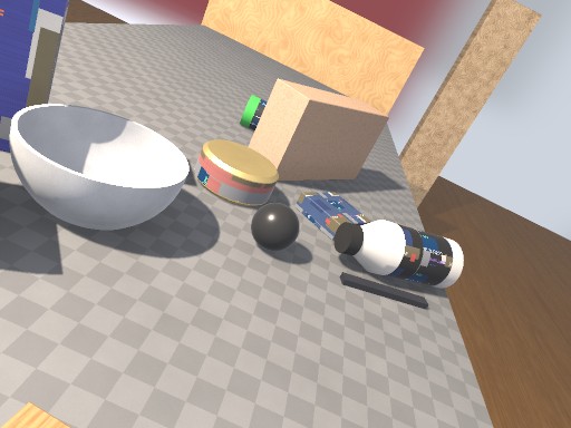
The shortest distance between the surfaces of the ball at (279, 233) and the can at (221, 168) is 4.2 centimetres.
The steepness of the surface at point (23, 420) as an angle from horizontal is 0 degrees.
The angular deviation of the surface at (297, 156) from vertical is 0 degrees.
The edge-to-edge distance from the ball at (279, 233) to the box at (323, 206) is 7.4 centimetres.
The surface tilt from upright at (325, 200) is 90 degrees.
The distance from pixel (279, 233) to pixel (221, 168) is 10.0 centimetres.
